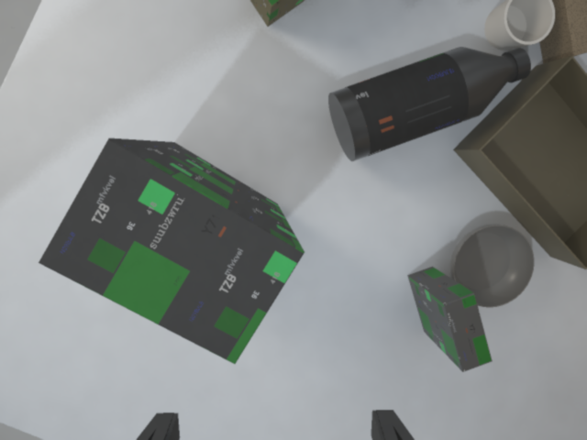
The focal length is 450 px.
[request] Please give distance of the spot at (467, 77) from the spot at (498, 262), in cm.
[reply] Around 21.6 cm
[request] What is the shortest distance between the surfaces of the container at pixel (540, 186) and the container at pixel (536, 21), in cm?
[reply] Around 2.7 cm
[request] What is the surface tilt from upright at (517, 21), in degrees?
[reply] Around 90°
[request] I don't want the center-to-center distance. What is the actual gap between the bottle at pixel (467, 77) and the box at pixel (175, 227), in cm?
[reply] Around 8.3 cm
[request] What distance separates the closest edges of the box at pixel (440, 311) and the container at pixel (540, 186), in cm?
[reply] Around 10.2 cm
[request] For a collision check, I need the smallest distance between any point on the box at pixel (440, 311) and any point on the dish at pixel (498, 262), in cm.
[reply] Around 1.0 cm
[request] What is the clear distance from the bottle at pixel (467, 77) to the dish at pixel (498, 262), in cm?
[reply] Around 11.2 cm
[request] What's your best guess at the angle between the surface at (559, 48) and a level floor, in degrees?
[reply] Around 90°
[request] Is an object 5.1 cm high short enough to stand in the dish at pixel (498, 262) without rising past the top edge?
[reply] Nope
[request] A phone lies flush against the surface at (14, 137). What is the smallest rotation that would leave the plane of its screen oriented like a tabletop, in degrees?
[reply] Around 0°
